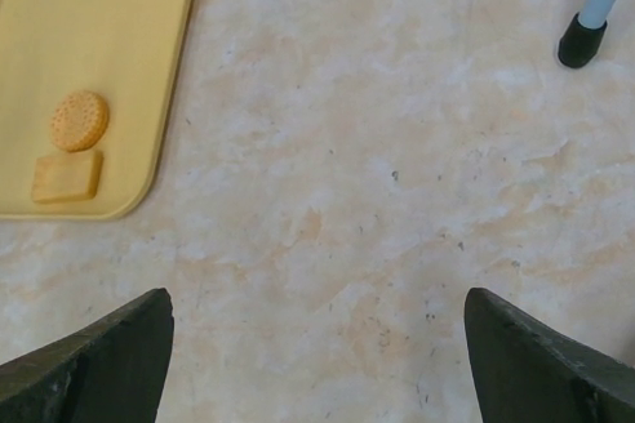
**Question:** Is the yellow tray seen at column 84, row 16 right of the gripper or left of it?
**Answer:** Left.

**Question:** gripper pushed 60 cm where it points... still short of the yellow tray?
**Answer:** No.

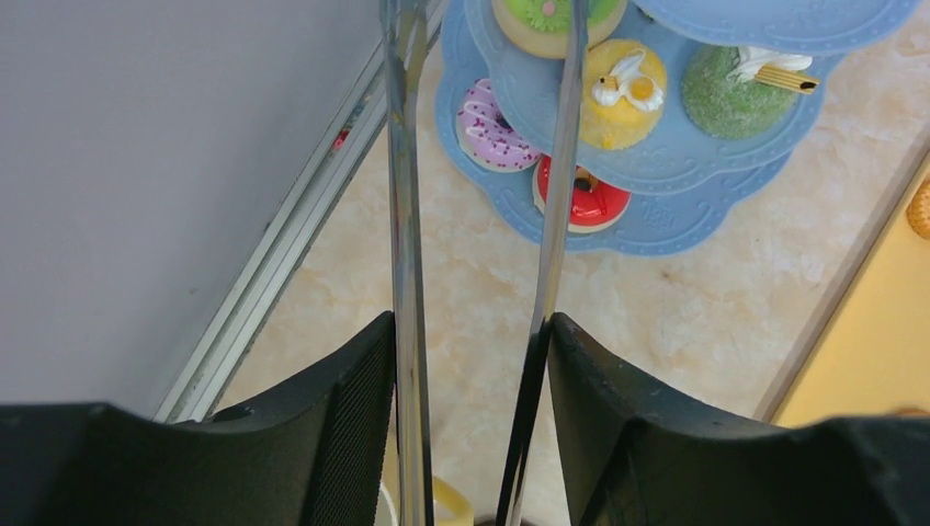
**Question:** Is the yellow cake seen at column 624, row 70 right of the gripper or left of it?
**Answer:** Right.

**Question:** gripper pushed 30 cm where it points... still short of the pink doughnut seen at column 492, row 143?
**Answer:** No.

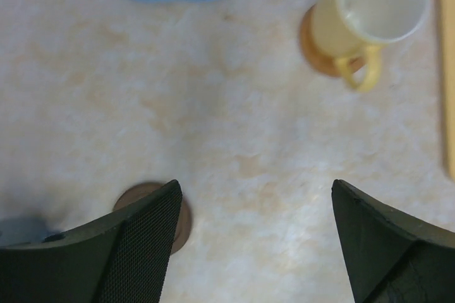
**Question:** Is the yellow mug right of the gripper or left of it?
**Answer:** Right.

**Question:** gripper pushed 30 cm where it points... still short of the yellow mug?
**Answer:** No.

